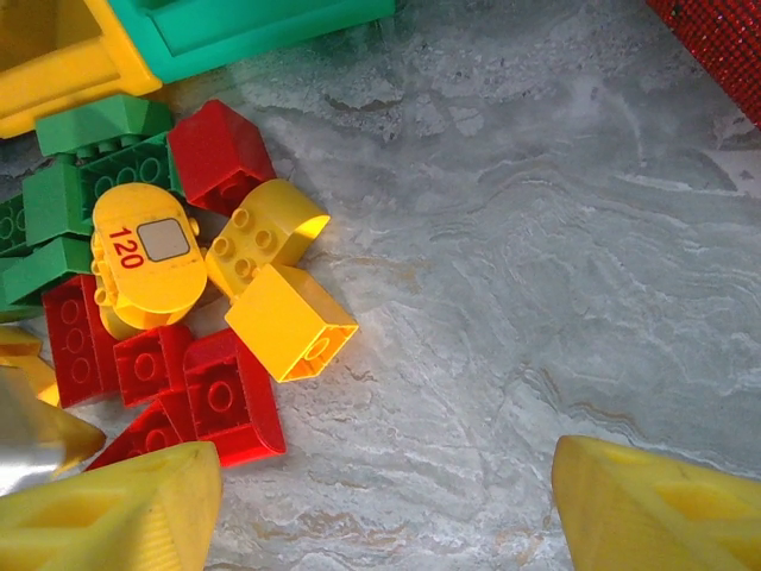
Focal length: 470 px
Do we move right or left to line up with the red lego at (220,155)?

Left

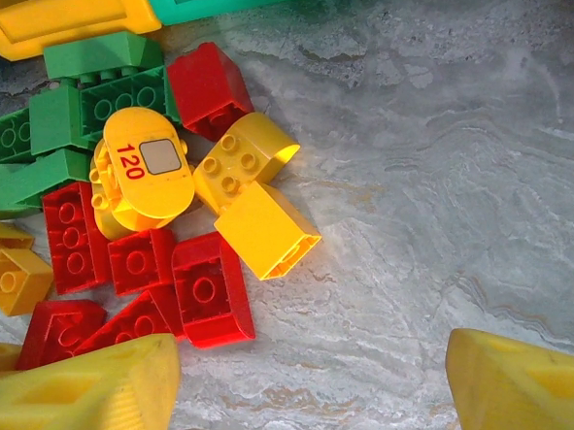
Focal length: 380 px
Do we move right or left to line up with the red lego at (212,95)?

Left

